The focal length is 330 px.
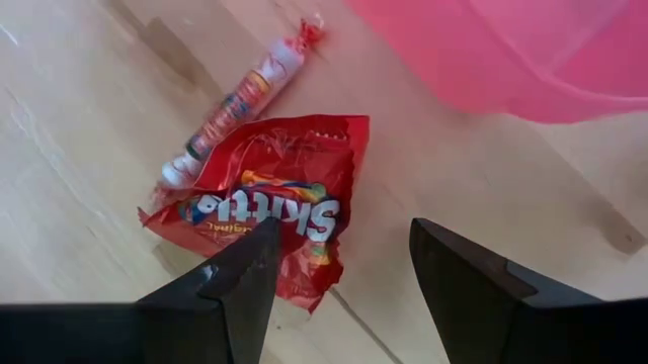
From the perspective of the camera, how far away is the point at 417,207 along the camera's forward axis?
114 millimetres

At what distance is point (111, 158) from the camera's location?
0.435 feet

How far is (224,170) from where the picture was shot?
0.352ft

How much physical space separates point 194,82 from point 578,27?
0.437 ft

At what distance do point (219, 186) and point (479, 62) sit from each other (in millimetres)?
96

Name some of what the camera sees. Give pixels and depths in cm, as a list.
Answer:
- thin wrapped stick (238, 96): 11.4 cm
- red candy packet (274, 206): 10.4 cm
- pink basket (527, 51): 10.7 cm

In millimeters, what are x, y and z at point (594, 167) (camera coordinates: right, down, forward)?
(88, -4, 105)

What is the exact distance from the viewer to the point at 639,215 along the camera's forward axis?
0.339ft

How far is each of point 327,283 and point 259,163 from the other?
0.044 metres

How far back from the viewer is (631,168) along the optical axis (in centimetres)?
10.3

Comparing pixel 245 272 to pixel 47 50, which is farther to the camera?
pixel 47 50

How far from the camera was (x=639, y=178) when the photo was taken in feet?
0.338

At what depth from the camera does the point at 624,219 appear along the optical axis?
0.104 metres

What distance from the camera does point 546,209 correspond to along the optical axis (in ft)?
0.353

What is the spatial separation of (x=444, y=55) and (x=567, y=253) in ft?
0.253

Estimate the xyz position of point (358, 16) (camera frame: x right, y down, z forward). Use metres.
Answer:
(0.013, -0.057, 0.115)

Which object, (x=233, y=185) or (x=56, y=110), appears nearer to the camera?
(x=233, y=185)

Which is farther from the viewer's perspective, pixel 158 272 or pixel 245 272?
pixel 158 272
